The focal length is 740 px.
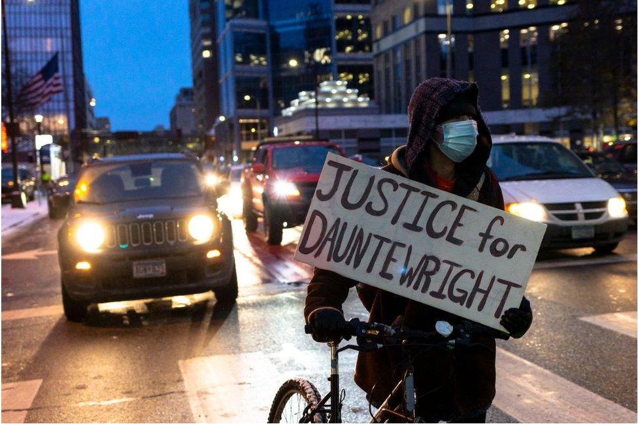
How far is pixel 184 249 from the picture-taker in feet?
26.0

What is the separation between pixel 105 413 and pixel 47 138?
45.2m

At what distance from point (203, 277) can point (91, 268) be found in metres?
1.18

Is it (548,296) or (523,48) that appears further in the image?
(523,48)

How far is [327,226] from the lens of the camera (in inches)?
110

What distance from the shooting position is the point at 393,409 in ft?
8.81

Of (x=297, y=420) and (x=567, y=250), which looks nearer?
(x=297, y=420)

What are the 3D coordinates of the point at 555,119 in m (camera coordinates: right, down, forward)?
(13.46, -5.25, 42.03)

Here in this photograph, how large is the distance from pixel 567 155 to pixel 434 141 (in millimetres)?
10277

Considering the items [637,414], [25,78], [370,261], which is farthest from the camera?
[25,78]

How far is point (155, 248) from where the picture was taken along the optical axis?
787cm

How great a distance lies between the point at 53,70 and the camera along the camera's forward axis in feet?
126

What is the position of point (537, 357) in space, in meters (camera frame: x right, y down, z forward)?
(1.78, 1.19, 6.02)

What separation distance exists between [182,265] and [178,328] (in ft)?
2.42

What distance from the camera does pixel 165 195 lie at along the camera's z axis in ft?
29.6

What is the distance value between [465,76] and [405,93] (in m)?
6.62

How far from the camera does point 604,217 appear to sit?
1074 cm

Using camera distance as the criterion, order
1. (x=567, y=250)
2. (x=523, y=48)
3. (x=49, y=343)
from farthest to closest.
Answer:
(x=523, y=48)
(x=567, y=250)
(x=49, y=343)

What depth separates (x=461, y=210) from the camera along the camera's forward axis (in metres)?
2.79

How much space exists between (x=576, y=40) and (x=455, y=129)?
111ft

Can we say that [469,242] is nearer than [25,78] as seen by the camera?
Yes

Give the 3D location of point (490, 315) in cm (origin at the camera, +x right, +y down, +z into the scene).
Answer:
(64, 39, 274)

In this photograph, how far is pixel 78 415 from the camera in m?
4.97
